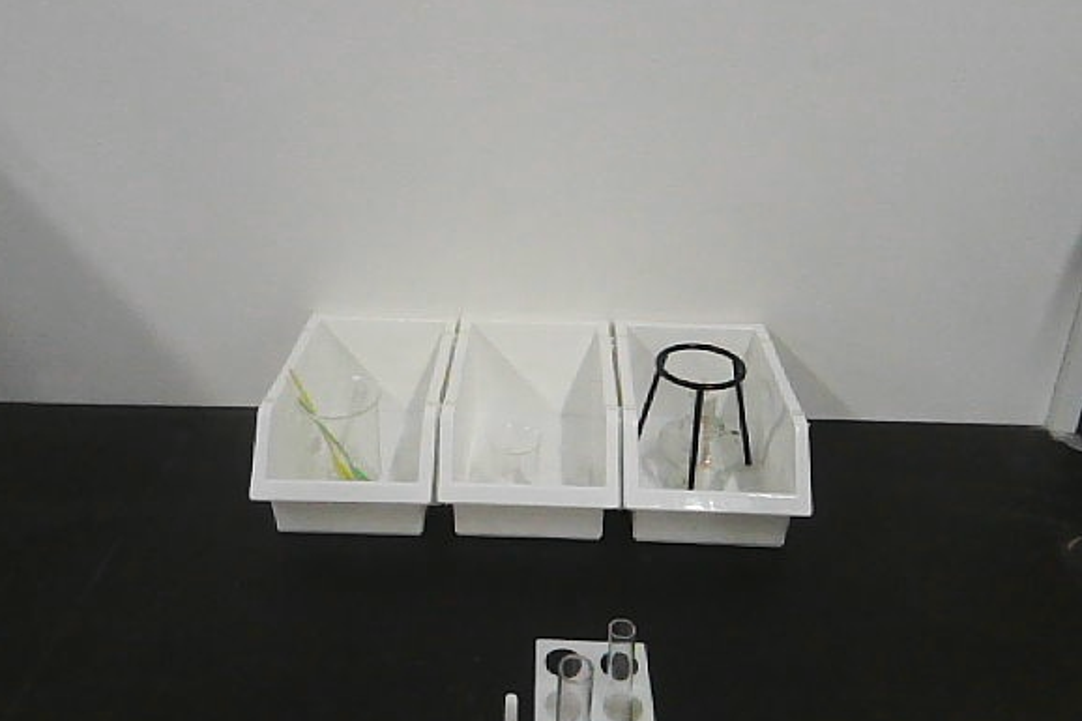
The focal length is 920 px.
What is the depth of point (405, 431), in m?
0.96
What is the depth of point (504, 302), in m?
0.95
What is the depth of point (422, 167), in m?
0.90
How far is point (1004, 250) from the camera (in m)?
0.91
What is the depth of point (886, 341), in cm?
96.0
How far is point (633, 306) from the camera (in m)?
0.95
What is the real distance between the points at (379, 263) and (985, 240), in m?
0.60
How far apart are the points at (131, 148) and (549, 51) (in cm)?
42.2
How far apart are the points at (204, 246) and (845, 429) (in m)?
0.70
